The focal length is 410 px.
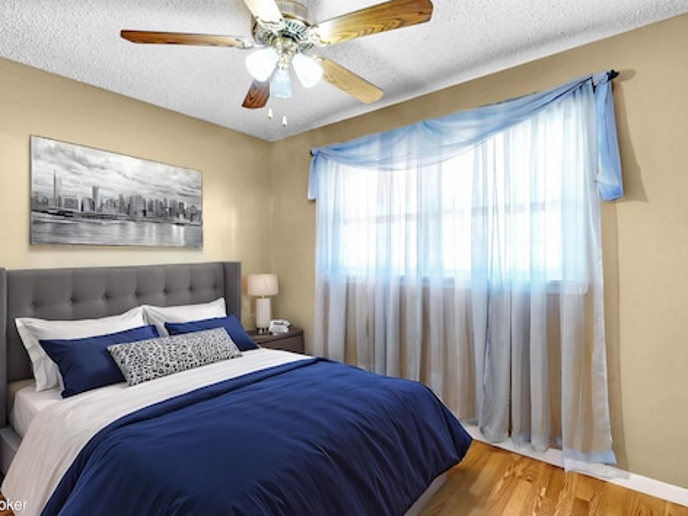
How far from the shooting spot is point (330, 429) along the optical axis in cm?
167

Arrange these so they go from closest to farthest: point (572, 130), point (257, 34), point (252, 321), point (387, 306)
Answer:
point (257, 34) < point (572, 130) < point (387, 306) < point (252, 321)

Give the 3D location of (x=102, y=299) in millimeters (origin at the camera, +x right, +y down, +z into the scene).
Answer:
(-1703, 294, 2893)

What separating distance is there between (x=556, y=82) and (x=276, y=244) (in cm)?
278

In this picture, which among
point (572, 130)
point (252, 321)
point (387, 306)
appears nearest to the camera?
point (572, 130)

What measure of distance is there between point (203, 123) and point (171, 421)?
107 inches

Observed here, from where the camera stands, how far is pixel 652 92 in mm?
2165

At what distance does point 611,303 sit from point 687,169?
79 centimetres

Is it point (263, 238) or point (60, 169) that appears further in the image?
point (263, 238)

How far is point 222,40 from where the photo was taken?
6.00 ft

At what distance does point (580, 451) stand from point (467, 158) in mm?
1951

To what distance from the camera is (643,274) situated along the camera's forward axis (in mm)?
2199

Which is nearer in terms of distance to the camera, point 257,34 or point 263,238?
point 257,34

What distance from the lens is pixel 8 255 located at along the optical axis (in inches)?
102

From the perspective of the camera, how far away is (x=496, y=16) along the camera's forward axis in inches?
83.4

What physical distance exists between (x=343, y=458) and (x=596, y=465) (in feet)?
5.43

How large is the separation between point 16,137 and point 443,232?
2.87 metres

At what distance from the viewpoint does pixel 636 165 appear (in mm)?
2212

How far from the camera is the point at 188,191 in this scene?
3482 mm

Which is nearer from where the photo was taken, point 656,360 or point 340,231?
point 656,360

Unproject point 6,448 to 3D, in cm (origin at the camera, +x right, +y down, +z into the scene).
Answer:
(-181, 102, 221)

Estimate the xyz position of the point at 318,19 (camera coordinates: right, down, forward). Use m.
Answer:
(-0.13, -1.26, 2.15)

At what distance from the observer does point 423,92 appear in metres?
3.06
